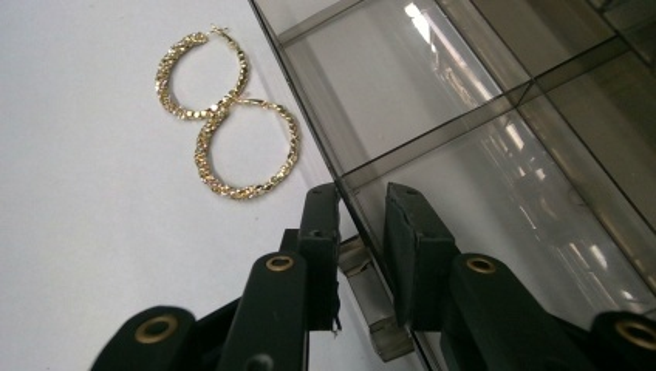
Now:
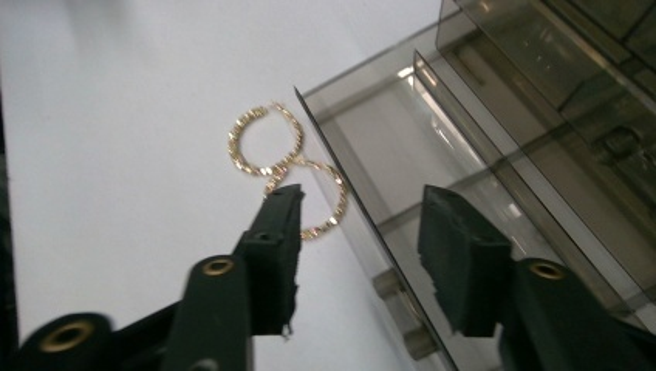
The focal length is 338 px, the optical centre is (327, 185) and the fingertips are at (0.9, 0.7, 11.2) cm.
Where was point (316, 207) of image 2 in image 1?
[260, 158]
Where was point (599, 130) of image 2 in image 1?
out of view
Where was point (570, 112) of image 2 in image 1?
[620, 16]
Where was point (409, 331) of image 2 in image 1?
[383, 322]
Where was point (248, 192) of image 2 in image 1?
[178, 141]
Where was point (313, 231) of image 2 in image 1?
[254, 189]
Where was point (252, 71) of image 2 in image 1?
out of view
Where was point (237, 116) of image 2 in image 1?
[171, 45]
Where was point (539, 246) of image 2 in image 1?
[573, 210]
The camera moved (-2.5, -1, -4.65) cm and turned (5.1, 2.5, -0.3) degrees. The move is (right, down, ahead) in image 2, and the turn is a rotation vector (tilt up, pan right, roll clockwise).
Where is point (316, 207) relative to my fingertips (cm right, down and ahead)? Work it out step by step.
In image 1: (260, 158)
Lens distortion: small
Corrected for the turn = (260, 158) rotated by (-5.1, -2.5, 0.3) degrees = (245, 188)
Parallax in x = 245 - 316 = -71 px
Pixels from centre = 245 - 327 = -82 px
Depth = (focal length × move right - pixels from centre × move ahead) / parallax = (338 × (-2.5) - (-82) × (-4.65)) / (-71) = (-845 - 381.3) / (-71) = -1226.3 / (-71) = 17.3 cm
Right of the camera = (x - centre x) × depth / focal length = (316 - 327) × 17.3 / 338 = -0.6 cm
Down from the camera = (y - centre y) × depth / focal length = (207 - 185) × 17.3 / 338 = 1.1 cm
From the fingertips = (right, down, depth) - fingertips = (-0.6, 1.1, 17.3) - (0.9, 0.7, 11.2) = (-1.5, 0.4, 6.1) cm
Would the fingertips close on that exact spot? no
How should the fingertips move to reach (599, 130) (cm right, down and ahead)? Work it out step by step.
In image 1: out of view, so can't triangulate
Depth ≈ 11.8 cm
Right of the camera = (x - centre x) × depth / focal length = (599 - 327) × 11.8 / 338 = 9.5 cm
Down from the camera = (y - centre y) × depth / focal length = (130 - 185) × 11.8 / 338 = -1.9 cm
From the fingertips = (right, down, depth) - fingertips = (9.5, -1.9, 11.8) - (0.9, 0.7, 11.2) = (8.6, -2.6, 0.6) cm
Would the fingertips close on that exact spot? no
